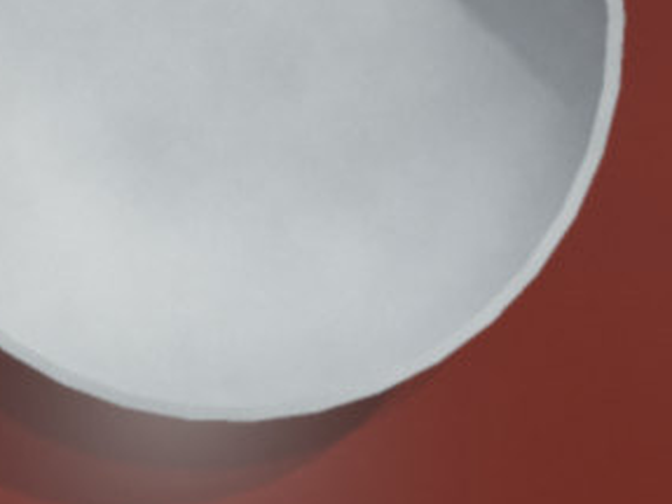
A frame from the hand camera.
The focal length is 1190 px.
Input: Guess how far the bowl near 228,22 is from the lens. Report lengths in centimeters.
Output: 26.0 centimeters or so.
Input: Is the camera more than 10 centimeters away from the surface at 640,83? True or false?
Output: true
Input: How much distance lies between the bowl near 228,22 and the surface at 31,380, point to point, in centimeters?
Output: About 9.7 centimeters, straight-line.
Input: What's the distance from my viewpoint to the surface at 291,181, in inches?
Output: Depth: 10.6 inches.
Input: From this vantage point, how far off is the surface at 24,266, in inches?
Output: I'd estimate 10.0 inches.
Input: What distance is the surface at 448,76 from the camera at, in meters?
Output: Around 0.262 meters.
